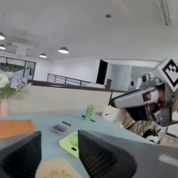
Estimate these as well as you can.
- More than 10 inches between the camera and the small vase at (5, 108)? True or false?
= True.
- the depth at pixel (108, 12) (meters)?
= 2.964
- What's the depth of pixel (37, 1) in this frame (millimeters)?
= 2164
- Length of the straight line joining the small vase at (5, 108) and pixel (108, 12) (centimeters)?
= 397.6
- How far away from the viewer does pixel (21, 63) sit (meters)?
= 5.651
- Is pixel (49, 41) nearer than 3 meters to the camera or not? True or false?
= False.
